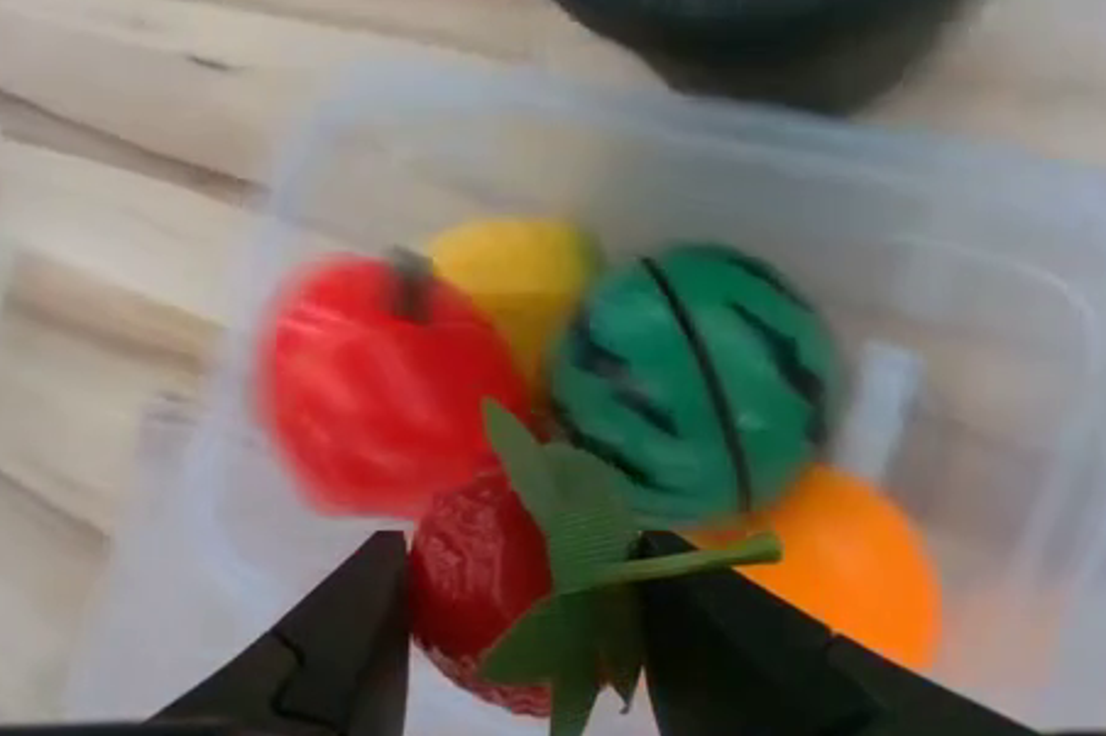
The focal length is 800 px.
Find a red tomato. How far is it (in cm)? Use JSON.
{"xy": [360, 382], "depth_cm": 15.8}
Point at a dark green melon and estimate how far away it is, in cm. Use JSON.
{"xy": [698, 382], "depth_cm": 14.8}
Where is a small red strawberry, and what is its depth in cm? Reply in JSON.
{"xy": [485, 578], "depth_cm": 9.5}
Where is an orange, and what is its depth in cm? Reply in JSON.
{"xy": [847, 570], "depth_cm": 16.1}
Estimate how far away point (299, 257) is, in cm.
28.3
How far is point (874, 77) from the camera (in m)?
0.195
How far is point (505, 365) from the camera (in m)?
0.173
